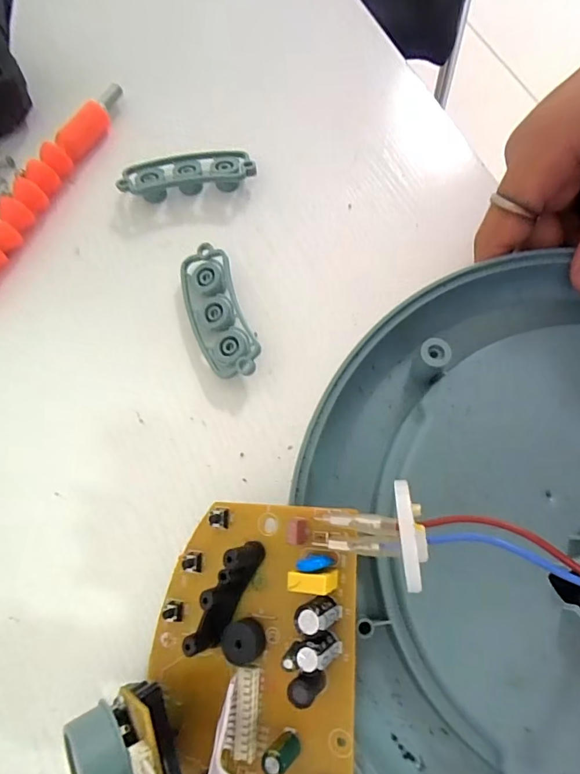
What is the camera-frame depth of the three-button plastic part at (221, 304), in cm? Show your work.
Opposite edges: (198, 247), (246, 376)
Actual size across the line of sight ≈ 6.7 cm
Size in the image = √((246 - 198)² + (376 - 247)²) = 138 px
Focal length ≈ 450 px
Distance = focal length · actual size / size in the image = 450 · 6.7 / 138 = 21.8 cm
